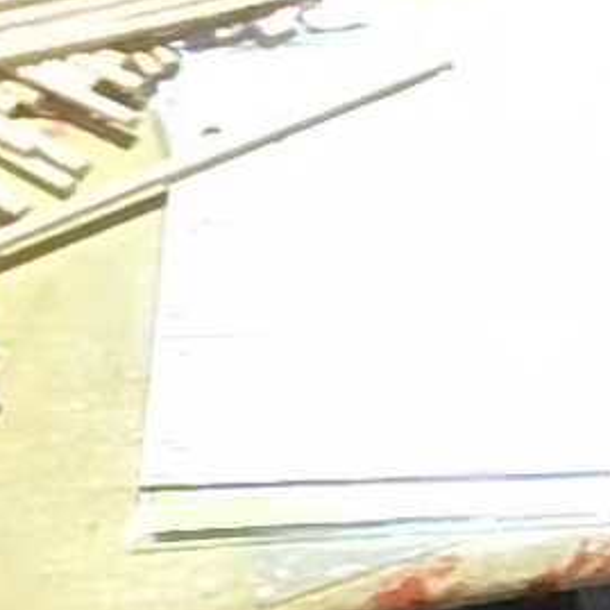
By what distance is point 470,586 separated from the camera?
1.052ft

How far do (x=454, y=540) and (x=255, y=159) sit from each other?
0.120 metres

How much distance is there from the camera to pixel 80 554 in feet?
1.103

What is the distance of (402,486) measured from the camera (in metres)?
0.329

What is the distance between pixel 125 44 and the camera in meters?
0.394

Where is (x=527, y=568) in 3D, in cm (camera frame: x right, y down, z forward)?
(5.4, 6.3, 32.0)

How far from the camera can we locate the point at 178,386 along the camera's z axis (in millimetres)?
346

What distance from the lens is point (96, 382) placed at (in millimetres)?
354

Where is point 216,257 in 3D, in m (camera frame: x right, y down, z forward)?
(-0.023, -0.013, 0.361)

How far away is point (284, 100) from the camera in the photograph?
0.382 metres

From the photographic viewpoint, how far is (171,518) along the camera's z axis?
332mm

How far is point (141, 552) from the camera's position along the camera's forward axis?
0.332 m

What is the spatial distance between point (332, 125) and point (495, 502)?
0.118 metres

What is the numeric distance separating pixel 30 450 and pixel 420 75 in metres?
0.146

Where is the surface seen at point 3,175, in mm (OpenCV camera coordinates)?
(-83, -36, 382)
